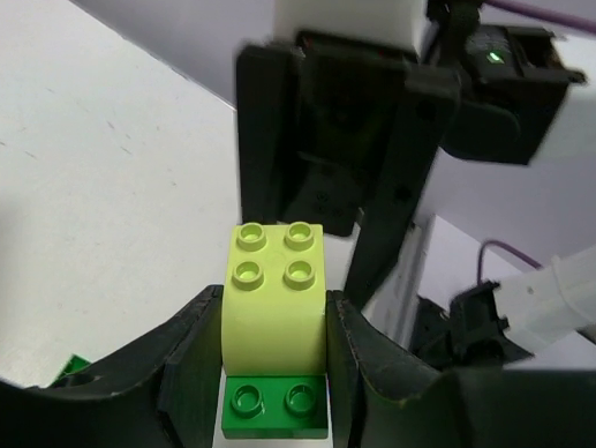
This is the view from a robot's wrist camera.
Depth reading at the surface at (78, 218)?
About 47.1 cm.
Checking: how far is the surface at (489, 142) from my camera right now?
About 25.5 cm.
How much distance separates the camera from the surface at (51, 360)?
About 37.9 cm.
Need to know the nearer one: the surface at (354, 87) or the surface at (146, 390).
The surface at (146, 390).
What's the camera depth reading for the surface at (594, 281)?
About 39.1 cm.
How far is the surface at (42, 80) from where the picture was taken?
About 56.0 cm.
